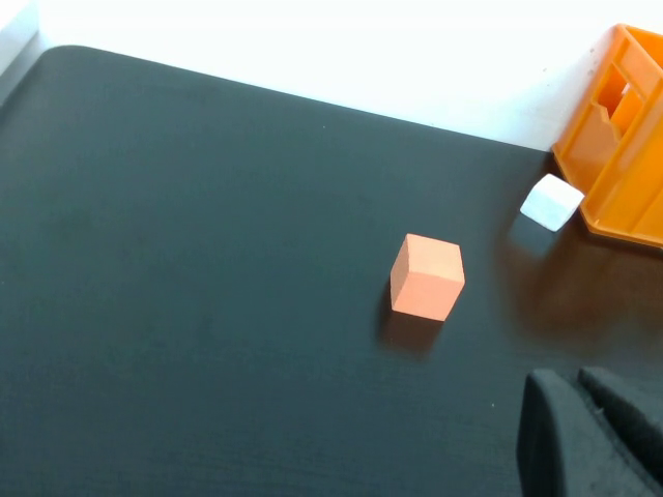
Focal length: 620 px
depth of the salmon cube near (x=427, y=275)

About 15.6 inches from the camera.

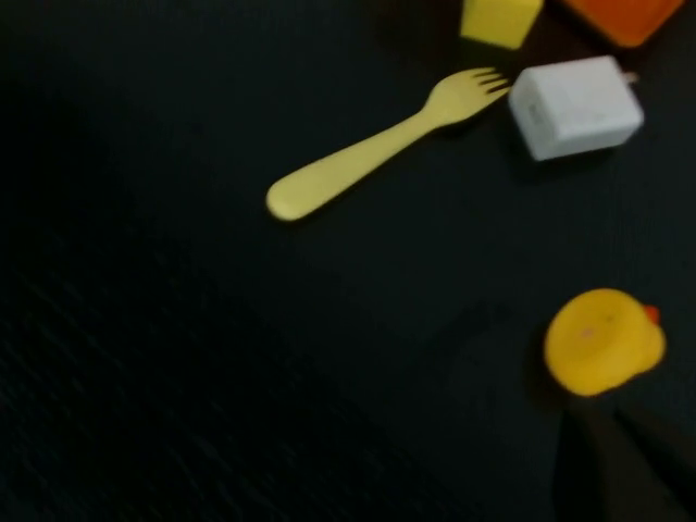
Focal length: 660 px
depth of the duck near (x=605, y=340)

About 11.8 inches from the camera.

